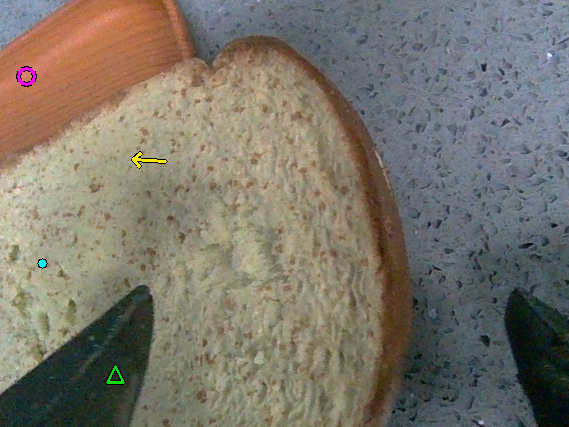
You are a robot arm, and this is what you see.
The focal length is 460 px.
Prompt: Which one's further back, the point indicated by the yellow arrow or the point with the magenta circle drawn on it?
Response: The point with the magenta circle drawn on it.

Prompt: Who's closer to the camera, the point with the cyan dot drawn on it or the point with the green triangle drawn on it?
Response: The point with the green triangle drawn on it.

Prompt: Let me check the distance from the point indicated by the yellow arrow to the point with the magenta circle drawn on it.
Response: About 10.6 cm.

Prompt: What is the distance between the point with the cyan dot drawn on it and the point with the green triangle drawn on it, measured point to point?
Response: About 7.4 cm.

